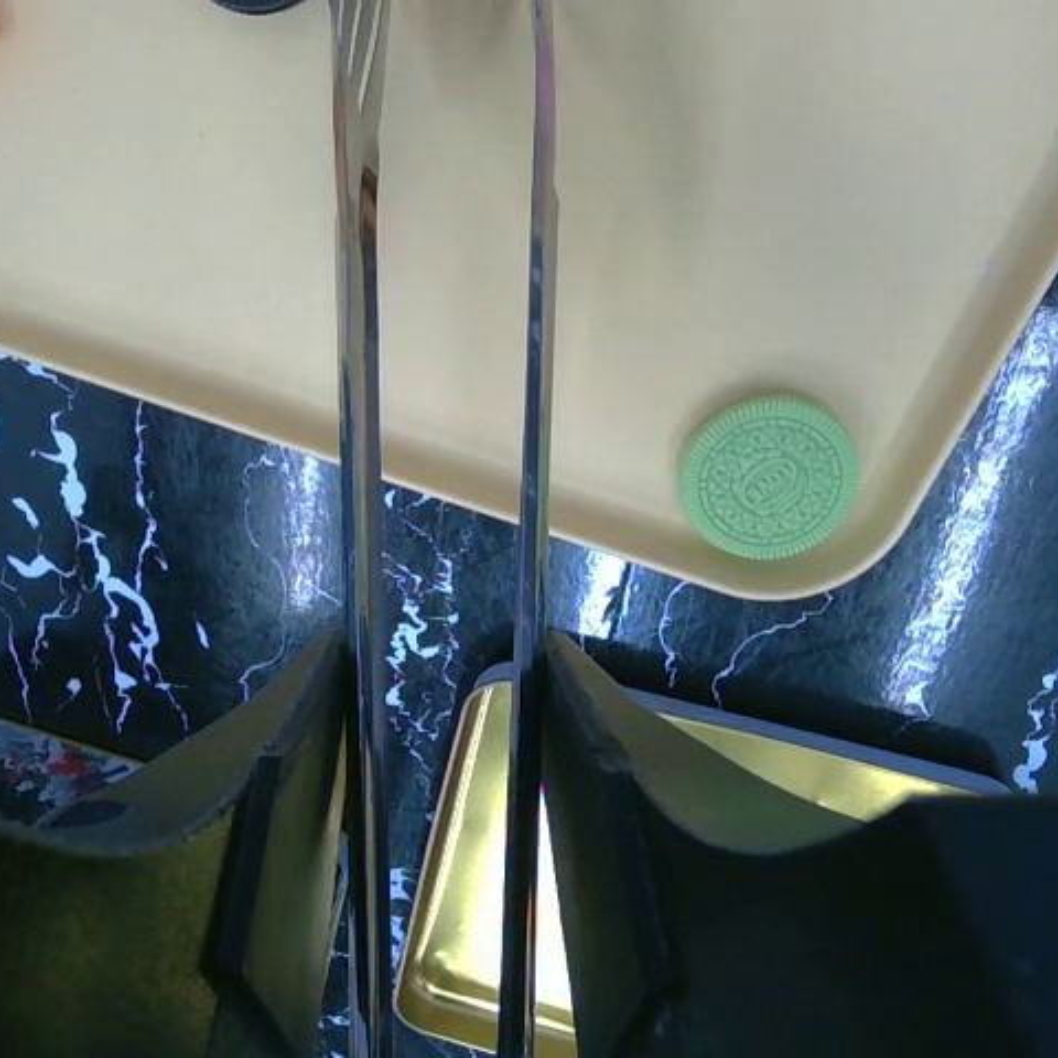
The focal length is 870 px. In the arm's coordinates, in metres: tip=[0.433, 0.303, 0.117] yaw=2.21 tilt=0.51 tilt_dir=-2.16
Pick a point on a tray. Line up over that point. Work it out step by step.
Tray: pixel (827, 199)
Spot straight below the gripper: (510, 472)
Gap right in the picture ≈ 0.072 m
Gap up in the picture ≈ 0.071 m
Picture right, in the arm's axes = (cos(yaw), sin(yaw)) = (cos(2.21), sin(2.21)) = (-0.597, 0.803)
Picture up, in the arm's axes = (-sin(yaw), cos(yaw)) = (-0.803, -0.597)
Move = gap right · picture right + gap up · picture up = 0.072 · (-0.597, 0.803) + 0.071 · (-0.803, -0.597) = (-0.100, 0.015) m
Goal = tip + move = (0.433, 0.303) + (-0.100, 0.015) = (0.333, 0.318) m
Distance to move = √((-0.100)² + 0.015²) = 0.101 m
Lined up before moving (within 0.02 m)? 0.101 ≥ 0.02, so no
